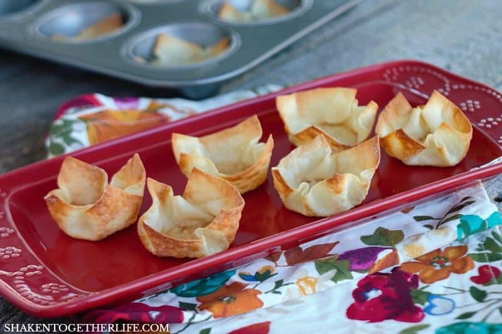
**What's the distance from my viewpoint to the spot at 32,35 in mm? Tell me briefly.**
The spot at 32,35 sits 620 millimetres from the camera.

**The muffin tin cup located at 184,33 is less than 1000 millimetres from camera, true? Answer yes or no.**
Yes.

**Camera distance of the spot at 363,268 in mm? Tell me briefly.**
The spot at 363,268 appears at a camera distance of 435 millimetres.

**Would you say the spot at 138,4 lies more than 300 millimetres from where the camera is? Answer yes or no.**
Yes.

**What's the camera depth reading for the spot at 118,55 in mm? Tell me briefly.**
The spot at 118,55 is at a depth of 594 millimetres.

